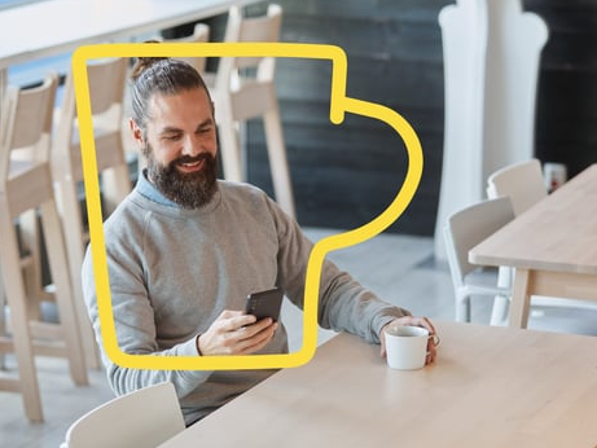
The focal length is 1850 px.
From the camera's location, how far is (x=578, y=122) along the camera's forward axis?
760 cm

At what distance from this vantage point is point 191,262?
3.35m

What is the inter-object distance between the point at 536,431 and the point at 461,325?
0.70m

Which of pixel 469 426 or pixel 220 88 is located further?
pixel 220 88

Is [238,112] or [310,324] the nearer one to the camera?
[310,324]

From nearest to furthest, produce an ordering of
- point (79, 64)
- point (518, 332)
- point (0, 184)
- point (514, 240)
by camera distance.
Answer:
point (79, 64) → point (518, 332) → point (514, 240) → point (0, 184)

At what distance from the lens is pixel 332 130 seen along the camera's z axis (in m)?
8.20

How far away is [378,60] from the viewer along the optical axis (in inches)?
313

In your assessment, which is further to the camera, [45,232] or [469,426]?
[45,232]

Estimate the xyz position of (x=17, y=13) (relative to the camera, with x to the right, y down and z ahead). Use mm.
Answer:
(-1056, -791, 6950)

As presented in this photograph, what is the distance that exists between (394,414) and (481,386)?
23 centimetres

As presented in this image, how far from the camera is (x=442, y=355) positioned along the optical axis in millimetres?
3368

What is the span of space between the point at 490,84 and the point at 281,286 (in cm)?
360

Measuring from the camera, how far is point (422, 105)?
7.92m

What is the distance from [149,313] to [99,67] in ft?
7.88

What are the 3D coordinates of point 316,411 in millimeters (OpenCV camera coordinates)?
(30, 306, 3032)

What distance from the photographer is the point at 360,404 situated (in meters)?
3.07

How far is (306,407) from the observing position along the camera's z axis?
3057mm

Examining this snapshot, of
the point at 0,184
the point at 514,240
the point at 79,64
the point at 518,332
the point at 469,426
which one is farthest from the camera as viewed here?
the point at 0,184

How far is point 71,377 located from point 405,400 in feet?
9.38

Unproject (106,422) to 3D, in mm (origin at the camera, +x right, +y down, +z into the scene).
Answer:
(-304, 315, 2934)

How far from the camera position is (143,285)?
332 centimetres

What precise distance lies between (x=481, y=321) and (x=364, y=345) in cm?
312
